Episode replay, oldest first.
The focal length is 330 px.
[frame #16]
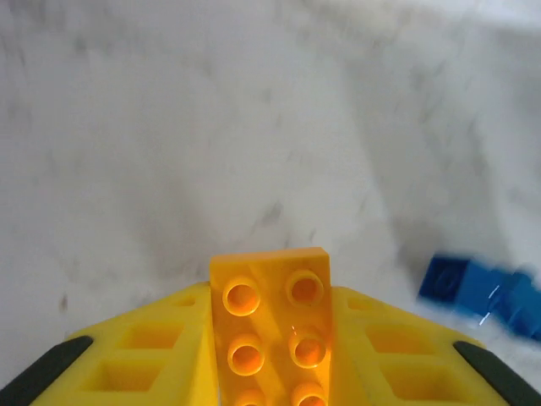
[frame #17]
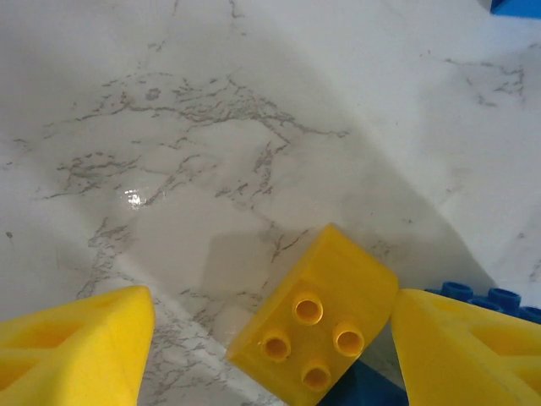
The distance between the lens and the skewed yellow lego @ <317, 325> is 104 millimeters.
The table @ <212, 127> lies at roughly 121 millimeters from the camera.
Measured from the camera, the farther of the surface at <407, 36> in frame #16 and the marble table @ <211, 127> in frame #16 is the surface at <407, 36> in frame #16.
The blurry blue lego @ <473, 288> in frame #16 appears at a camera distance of 175 millimeters.
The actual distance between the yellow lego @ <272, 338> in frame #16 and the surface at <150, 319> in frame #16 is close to 32 millimeters.
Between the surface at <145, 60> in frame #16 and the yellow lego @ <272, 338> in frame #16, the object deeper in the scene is the surface at <145, 60> in frame #16.
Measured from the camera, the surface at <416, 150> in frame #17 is 117 millimeters away.
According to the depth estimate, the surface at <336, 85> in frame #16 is 208 millimeters from the camera.
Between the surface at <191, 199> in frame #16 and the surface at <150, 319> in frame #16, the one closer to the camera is the surface at <150, 319> in frame #16.
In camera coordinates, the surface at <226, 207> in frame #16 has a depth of 187 millimeters.
